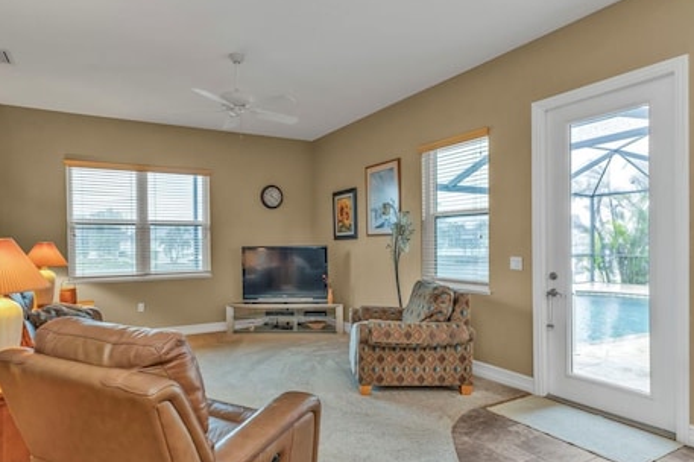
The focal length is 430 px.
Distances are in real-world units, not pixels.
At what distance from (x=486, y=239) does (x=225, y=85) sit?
295 centimetres

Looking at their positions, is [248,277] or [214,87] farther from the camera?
[248,277]

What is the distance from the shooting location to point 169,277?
5.60 meters

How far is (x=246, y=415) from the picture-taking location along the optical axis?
6.39 feet

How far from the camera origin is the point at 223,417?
1.95 m

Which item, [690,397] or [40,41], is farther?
[40,41]

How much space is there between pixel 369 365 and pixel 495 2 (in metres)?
2.80

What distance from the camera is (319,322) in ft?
19.4

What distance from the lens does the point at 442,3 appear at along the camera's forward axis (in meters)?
3.09

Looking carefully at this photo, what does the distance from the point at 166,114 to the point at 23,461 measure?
4272 mm

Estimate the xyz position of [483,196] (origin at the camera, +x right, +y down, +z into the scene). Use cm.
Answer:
(126, -31, 420)

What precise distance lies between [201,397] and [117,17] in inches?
116

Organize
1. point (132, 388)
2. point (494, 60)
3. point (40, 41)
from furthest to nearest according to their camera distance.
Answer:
point (494, 60) → point (40, 41) → point (132, 388)

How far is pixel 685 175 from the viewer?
2.82m

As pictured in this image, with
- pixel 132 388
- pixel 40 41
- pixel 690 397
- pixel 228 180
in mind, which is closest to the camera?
pixel 132 388

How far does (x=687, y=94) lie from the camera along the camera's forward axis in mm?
2837

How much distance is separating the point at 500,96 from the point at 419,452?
3006 millimetres

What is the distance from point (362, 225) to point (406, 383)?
2606 mm

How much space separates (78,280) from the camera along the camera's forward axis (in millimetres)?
5030

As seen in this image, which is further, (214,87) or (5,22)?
(214,87)

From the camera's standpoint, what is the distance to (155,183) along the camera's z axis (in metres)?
5.62

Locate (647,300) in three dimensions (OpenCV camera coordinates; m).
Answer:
(1.97, 0.46, 3.01)

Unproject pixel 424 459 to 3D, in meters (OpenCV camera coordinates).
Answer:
(0.44, 1.32, 2.47)
